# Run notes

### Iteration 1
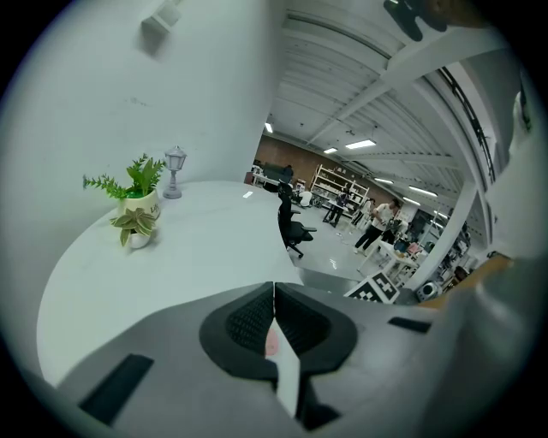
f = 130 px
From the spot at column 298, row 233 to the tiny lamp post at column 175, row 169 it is 1.68 m.
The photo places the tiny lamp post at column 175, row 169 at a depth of 0.38 m.

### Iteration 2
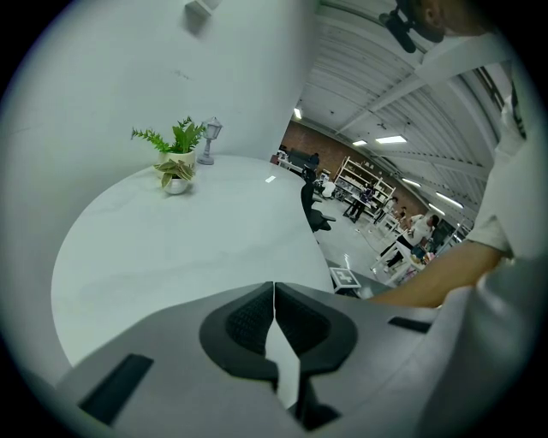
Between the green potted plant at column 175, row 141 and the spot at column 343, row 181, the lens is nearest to the green potted plant at column 175, row 141.
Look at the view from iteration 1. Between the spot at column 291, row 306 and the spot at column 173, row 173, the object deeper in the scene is the spot at column 173, row 173.
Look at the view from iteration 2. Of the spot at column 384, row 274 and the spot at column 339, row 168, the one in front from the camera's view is the spot at column 384, row 274.
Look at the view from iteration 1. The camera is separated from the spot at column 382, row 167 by 3.84 m.
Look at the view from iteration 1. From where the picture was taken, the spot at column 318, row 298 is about 0.08 m away.
